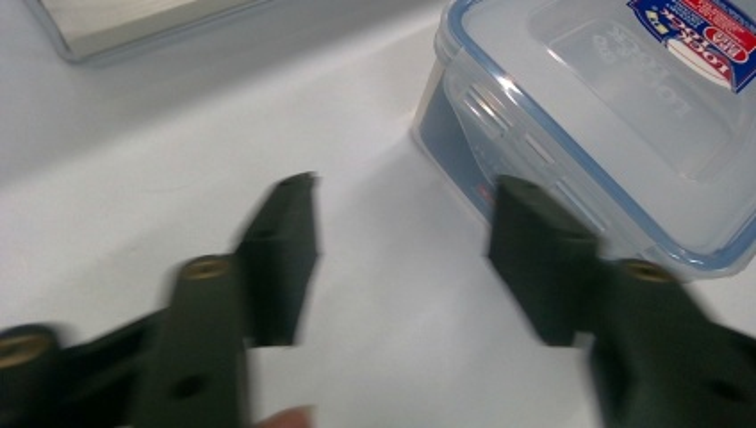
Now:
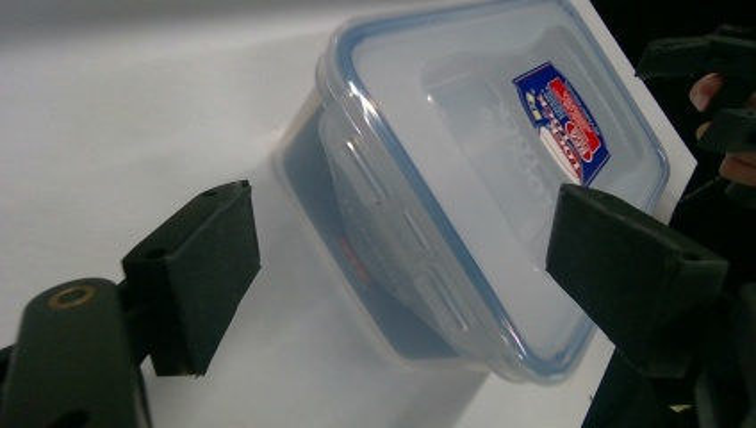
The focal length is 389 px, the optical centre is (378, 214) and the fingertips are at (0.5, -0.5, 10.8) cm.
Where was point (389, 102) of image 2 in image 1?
[500, 51]
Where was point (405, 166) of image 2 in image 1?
[521, 97]
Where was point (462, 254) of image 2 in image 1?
[590, 165]
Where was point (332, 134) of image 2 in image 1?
[455, 88]
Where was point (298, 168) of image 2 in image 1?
[434, 136]
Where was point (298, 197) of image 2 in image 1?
[436, 161]
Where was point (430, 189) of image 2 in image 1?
[547, 113]
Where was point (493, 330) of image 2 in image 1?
[636, 232]
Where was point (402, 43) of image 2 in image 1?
[504, 2]
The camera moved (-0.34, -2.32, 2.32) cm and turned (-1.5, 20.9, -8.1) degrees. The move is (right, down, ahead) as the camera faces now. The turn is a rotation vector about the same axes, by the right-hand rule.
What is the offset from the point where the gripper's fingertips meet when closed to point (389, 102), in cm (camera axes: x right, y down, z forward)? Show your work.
In image 1: (500, 51)
Lens distortion: small
Corrected for the turn = (500, 51) rotated by (1.5, -20.9, 8.1) degrees = (376, 56)
Shift in y = 56 - 102 = -46 px
Pixels from centre = 56 - 214 = -158 px
Depth = (focal length * move down - pixels from centre * move ahead) / shift = (389 * (-2.32) - (-158) * 2.32) / (-46) = (-902.48 - (-366.56)) / (-46) = -535.92 / (-46) = 11.7 cm
Right of the camera = (x - centre x) * depth / focal length = (389 - 378) * 11.7 / 389 = 0.3 cm
Down from the camera = (y - centre y) * depth / focal length = (102 - 214) * 11.7 / 389 = -3.4 cm
From the fingertips = (right, down, depth) - fingertips = (0.3, -3.4, 11.7) - (0.5, -0.5, 10.8) = (-0.2, -2.9, 0.9) cm
Between the fingers? no
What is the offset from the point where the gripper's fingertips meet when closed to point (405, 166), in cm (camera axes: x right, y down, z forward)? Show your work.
In image 1: (521, 97)
Lens distortion: small
Corrected for the turn = (521, 97) rotated by (1.5, -20.9, 8.1) degrees = (389, 105)
Shift in y = 105 - 166 = -61 px
Pixels from centre = 105 - 214 = -109 px
Depth = (focal length * move down - pixels from centre * move ahead) / shift = (389 * (-2.32) - (-109) * 2.32) / (-61) = (-902.48 - (-252.88)) / (-61) = -649.6 / (-61) = 10.6 cm
Right of the camera = (x - centre x) * depth / focal length = (405 - 378) * 10.6 / 389 = 0.7 cm
Down from the camera = (y - centre y) * depth / focal length = (166 - 214) * 10.6 / 389 = -1.3 cm
From the fingertips = (right, down, depth) - fingertips = (0.7, -1.3, 10.6) - (0.5, -0.5, 10.8) = (0.2, -0.8, -0.2) cm
Between the fingers? yes
